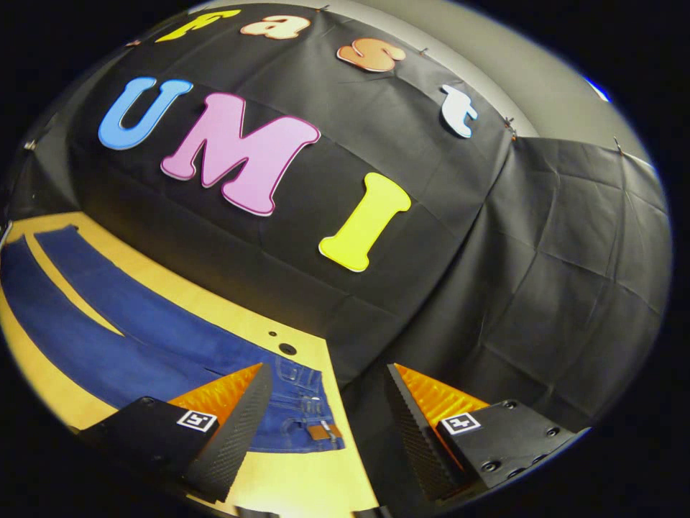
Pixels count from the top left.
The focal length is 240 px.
1. Find the distance between the spot at column 505, row 244 and the camera. In cm, please. Answer in a sentence.
That's 65.1 cm.
2. Looking at this photo, is the spot at column 157, row 378 or the spot at column 325, row 432 farther from where the picture was taken? Answer in a sentence.
The spot at column 325, row 432 is farther.
3. In terms of distance to the camera, which is greater: the spot at column 349, row 275 or the spot at column 402, row 357? Tell me briefly.
The spot at column 402, row 357.
4. Give me the depth of the spot at column 333, row 318. In cm, please. Tell me briefly.
69.5 cm.
5. Quick check: how far is the spot at column 402, row 357 from the spot at column 466, row 331, in cm? Answer in a sentence.
They're about 25.8 cm apart.
6. Give me the depth of the spot at column 466, row 331. In cm, please. Tell me briefly.
71.1 cm.
